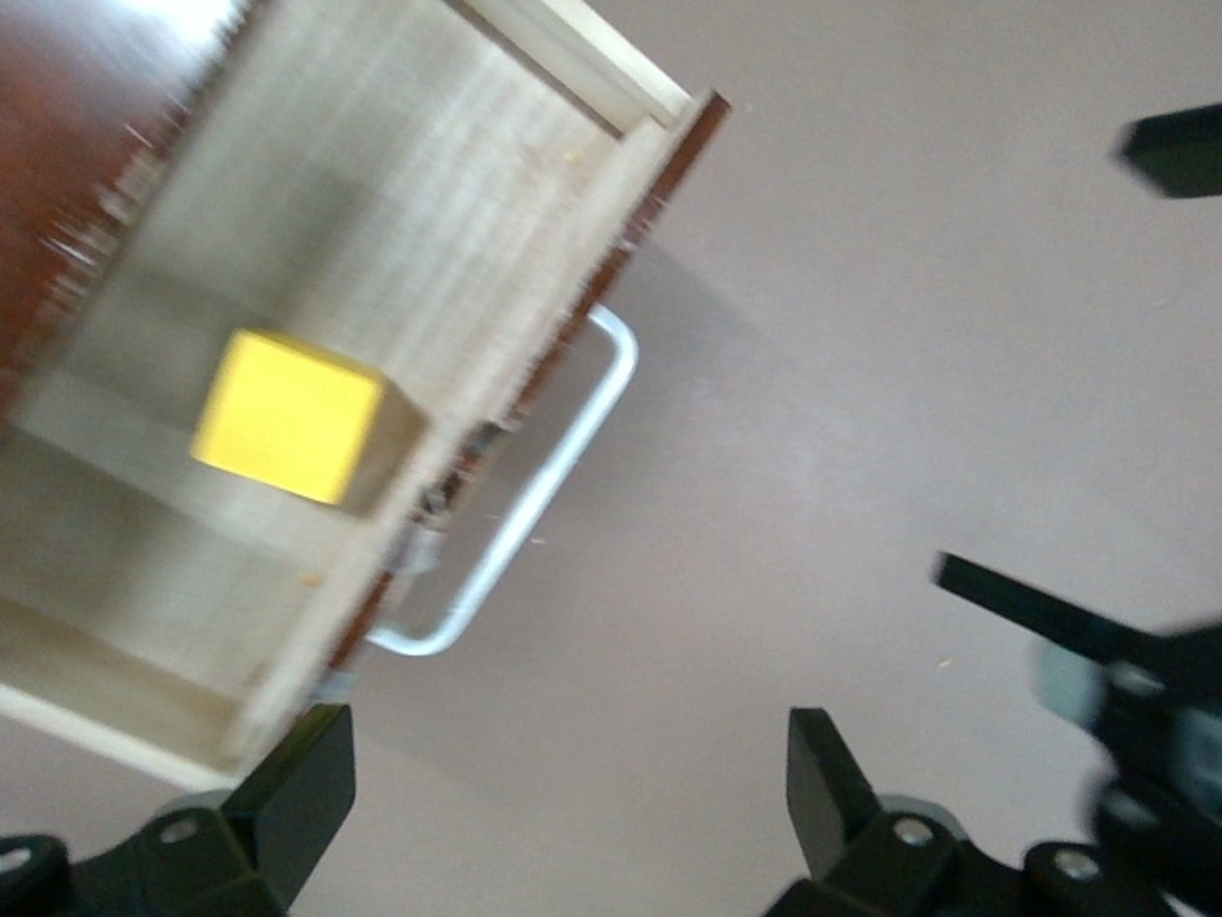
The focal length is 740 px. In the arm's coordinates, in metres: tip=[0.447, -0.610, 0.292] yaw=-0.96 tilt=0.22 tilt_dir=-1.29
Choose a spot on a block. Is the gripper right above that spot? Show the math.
Block: at (308, 421)
Spot straight below the gripper: (497, 494)
Error right in the image ≈ -0.074 m
Error up in the image ≈ 0.064 m
Image right, in the arm's axes = (cos(yaw), sin(yaw)) = (cos(-0.96), sin(-0.96)) = (0.574, -0.819)
Image up, in the arm's axes = (-sin(yaw), cos(yaw)) = (0.819, 0.574)
Move = error right * image right + error up * image up = -0.074 * (0.574, -0.819) + 0.064 * (0.819, 0.574) = (0.010, 0.097) m
New position = tip + move = (0.447, -0.610) + (0.010, 0.097) = (0.457, -0.513) m
Distance to move = sqrt(0.010^2 + 0.097^2) = 0.098 m
Lined up (within 0.02 m)? 0.098 >= 0.02, so no
